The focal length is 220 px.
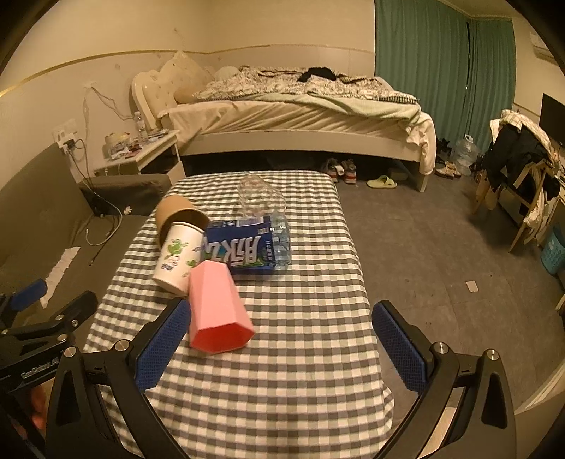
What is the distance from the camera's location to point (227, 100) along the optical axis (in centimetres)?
118.8

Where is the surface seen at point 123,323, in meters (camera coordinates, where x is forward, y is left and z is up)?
(0.225, 0.220, -0.120)

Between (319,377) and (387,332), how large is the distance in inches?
5.65

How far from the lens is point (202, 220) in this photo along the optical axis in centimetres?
29.6

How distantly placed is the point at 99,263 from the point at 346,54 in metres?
2.96

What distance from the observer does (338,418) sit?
0.15 meters

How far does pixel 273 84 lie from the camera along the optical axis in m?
1.21

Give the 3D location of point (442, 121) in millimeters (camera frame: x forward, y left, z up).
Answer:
(2151, -2280, 1653)

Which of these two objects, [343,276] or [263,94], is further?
[263,94]

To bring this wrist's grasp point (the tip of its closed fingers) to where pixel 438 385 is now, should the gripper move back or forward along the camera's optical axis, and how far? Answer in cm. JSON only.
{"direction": "back", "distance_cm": 8.5}

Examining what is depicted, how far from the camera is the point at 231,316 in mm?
186

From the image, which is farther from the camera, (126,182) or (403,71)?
(403,71)

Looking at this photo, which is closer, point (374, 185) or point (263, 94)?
point (263, 94)

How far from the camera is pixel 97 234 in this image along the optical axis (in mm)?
664

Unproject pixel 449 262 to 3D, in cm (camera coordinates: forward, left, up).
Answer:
(91.2, -89.7, -13.9)

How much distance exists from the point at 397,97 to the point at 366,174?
26.13 inches

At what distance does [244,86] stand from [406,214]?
1362mm

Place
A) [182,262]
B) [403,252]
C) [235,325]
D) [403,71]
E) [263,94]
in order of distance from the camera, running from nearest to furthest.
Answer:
[235,325]
[182,262]
[403,252]
[263,94]
[403,71]

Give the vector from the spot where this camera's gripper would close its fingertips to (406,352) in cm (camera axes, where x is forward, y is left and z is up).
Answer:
(-6.0, -4.9, -1.1)

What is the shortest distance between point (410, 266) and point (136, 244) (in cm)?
107.4

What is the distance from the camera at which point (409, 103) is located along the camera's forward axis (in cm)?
103.3

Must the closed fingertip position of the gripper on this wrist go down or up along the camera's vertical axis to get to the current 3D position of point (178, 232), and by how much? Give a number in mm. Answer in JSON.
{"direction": "up", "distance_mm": 42}

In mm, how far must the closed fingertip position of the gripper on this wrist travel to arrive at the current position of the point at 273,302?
140

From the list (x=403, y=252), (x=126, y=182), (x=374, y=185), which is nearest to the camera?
(x=126, y=182)

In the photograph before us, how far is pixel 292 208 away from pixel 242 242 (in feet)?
0.55

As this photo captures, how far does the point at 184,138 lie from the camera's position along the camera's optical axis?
125.4 cm

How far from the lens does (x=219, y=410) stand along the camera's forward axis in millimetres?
162
